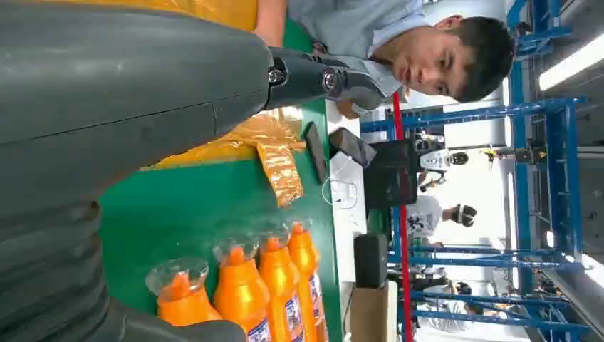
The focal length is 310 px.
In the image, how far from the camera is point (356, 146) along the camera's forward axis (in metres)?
0.946

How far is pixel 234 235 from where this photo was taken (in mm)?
467
